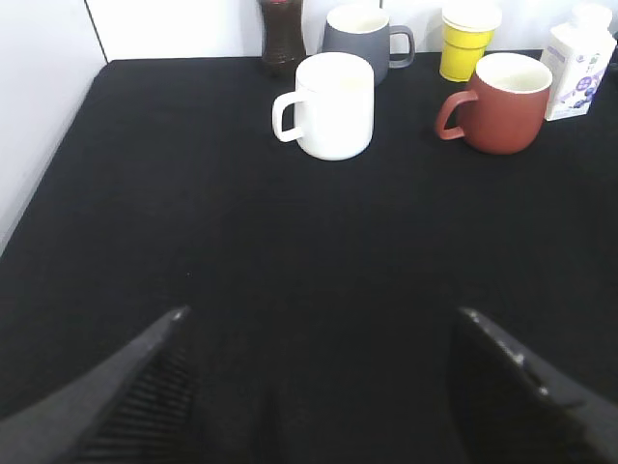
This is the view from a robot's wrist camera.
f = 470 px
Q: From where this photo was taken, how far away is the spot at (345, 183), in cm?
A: 49.1 cm
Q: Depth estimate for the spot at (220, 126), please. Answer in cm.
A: 56.2 cm
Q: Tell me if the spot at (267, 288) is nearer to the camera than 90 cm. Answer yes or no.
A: Yes
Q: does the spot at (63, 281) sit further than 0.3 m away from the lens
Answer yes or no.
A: Yes
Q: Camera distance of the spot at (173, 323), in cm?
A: 10.7 cm
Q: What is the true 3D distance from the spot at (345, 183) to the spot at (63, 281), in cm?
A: 27.5 cm
